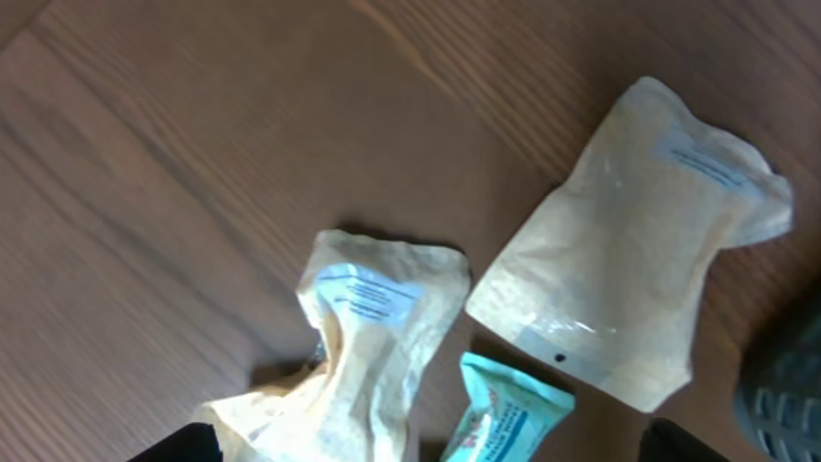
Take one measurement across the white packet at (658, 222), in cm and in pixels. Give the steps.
True size ~ 20.6 cm
Edge pixels: (558, 367), (722, 131)
Size in pixels = sqrt((722 - 558)**2 + (367 - 131)**2) = 287 px
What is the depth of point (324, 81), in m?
0.384
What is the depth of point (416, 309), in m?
0.340
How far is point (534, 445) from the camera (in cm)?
32.9
